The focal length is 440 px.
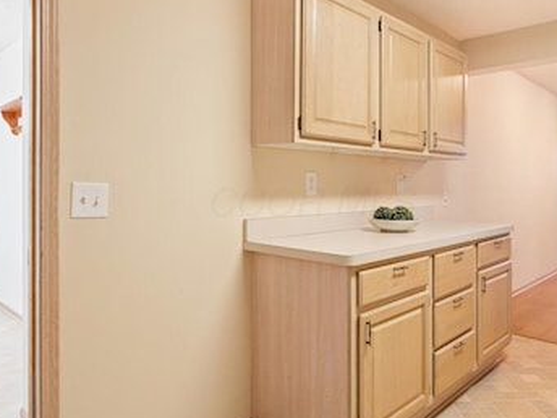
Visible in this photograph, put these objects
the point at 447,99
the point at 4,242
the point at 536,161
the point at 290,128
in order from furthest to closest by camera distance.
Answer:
the point at 536,161
the point at 4,242
the point at 447,99
the point at 290,128

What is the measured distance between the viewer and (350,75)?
2.08 metres

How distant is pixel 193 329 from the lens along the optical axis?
189 centimetres

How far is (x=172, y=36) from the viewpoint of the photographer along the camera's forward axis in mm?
1788

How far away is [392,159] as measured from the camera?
294cm

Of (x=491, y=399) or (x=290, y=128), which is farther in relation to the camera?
(x=491, y=399)

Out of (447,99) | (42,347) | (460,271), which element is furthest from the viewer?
(447,99)

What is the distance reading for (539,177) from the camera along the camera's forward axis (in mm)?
5324

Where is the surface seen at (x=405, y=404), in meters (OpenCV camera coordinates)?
(0.56, 0.85, 1.91)

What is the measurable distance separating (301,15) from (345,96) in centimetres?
41

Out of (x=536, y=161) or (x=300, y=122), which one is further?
(x=536, y=161)

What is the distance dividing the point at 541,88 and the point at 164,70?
5.21 metres

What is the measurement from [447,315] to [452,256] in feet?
0.96

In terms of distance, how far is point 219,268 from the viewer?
198 centimetres

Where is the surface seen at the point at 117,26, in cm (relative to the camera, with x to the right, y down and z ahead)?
(-57, -66, 164)

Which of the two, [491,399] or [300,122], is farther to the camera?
[491,399]

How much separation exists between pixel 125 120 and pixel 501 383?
248 cm

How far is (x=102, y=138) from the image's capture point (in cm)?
161

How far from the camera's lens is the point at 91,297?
1606 millimetres

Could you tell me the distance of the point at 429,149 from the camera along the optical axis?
2682mm

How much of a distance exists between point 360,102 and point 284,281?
0.93 metres

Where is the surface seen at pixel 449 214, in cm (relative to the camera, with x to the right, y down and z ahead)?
(143, 4, 357)

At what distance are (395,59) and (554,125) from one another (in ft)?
15.1
